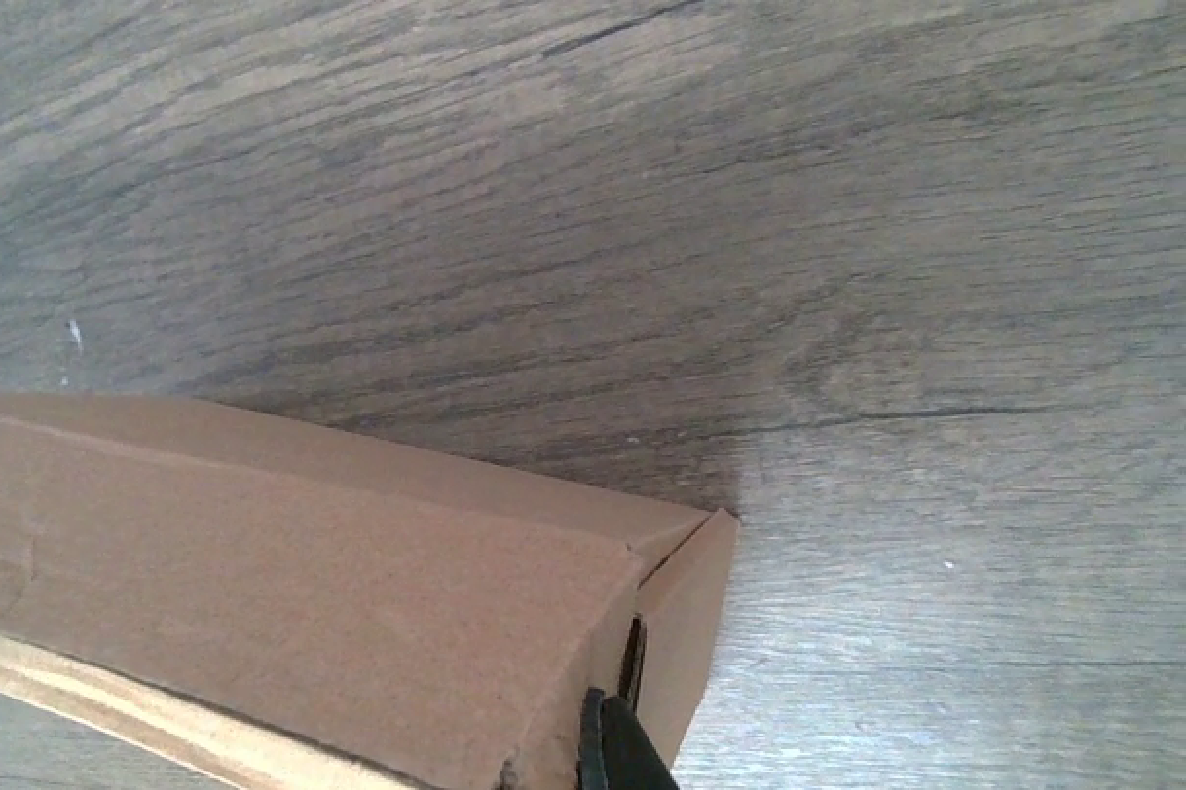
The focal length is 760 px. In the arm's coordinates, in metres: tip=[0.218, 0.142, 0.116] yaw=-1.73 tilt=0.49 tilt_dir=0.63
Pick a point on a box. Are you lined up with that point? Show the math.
Box: at (357, 627)
Spot straight below the gripper: (712, 568)
Offset right in the image ~ -0.017 m
Offset up in the image ~ 0.019 m, ignoring height (the point only appears below the landing spot because of the viewpoint)
Image right, in the arm's axes = (cos(yaw), sin(yaw)) = (cos(-1.73), sin(-1.73)) = (-0.159, -0.987)
Image up, in the arm's axes = (-sin(yaw), cos(yaw)) = (0.987, -0.159)
Move = offset right * image right + offset up * image up = -0.017 * (-0.159, -0.987) + 0.019 * (0.987, -0.159) = (0.021, 0.014) m
Goal = tip + move = (0.218, 0.142) + (0.021, 0.014) = (0.239, 0.156) m
Distance to move = sqrt(0.021**2 + 0.014**2) = 0.025 m
Lined up (within 0.02 m)? 0.025 >= 0.02, so no
